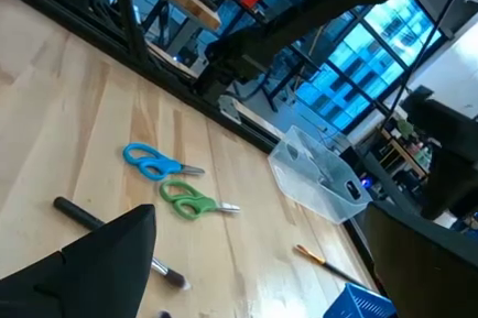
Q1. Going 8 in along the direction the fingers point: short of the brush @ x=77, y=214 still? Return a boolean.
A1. False

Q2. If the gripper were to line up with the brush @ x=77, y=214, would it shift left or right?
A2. left

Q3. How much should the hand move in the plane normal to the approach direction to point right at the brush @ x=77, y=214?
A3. 5.6 in to the left, then 3.6 in down

